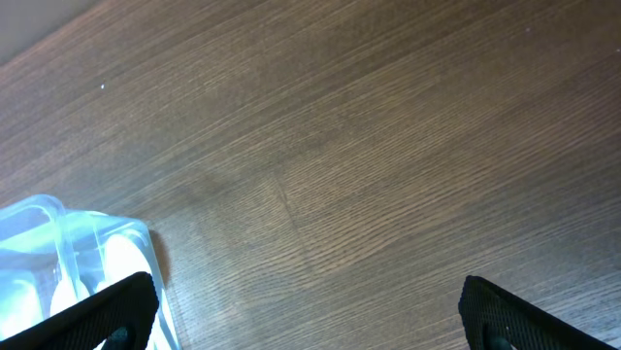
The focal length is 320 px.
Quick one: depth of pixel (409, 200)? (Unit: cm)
roughly 25.7 cm
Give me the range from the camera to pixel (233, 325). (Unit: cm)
roughly 26.8 cm
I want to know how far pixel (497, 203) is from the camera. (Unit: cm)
roughly 24.3 cm
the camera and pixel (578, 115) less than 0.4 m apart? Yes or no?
yes
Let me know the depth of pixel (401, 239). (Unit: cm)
roughly 25.3 cm
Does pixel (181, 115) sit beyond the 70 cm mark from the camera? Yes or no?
no
